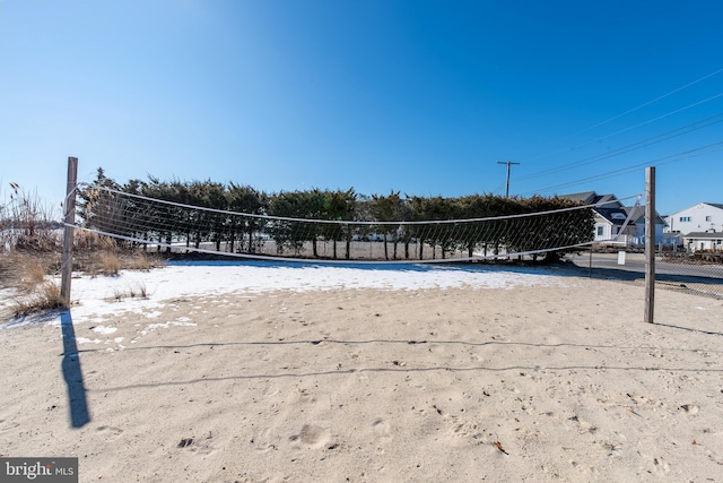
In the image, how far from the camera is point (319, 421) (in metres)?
1.86

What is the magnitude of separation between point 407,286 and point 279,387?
4487 mm

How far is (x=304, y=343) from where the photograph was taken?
10.2 ft

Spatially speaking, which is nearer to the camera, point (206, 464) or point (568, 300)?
point (206, 464)

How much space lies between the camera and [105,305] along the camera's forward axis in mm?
4133

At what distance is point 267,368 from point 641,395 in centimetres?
279

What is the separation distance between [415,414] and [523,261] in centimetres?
1101

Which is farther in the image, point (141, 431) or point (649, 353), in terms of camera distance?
point (649, 353)

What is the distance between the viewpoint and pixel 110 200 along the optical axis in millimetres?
9547

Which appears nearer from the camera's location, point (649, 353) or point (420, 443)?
point (420, 443)

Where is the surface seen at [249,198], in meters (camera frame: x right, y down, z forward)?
(-3.92, -1.50, 10.98)

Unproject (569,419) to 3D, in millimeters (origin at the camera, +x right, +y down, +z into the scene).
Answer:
(1286, 1094, 1940)

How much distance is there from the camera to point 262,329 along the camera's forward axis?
3486mm

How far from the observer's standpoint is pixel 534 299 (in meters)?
5.50

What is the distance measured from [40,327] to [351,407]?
11.7 ft

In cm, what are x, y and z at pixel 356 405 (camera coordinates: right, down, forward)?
(-3, 106, 203)

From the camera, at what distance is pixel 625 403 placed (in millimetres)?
2143

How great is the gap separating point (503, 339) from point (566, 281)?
575 centimetres

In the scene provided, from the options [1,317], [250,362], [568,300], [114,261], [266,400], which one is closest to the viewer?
[266,400]

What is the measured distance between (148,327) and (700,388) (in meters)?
4.99

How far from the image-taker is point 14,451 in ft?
5.13

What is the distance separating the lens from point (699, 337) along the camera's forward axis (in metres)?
3.59

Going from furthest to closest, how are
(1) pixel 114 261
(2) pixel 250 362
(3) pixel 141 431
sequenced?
(1) pixel 114 261
(2) pixel 250 362
(3) pixel 141 431
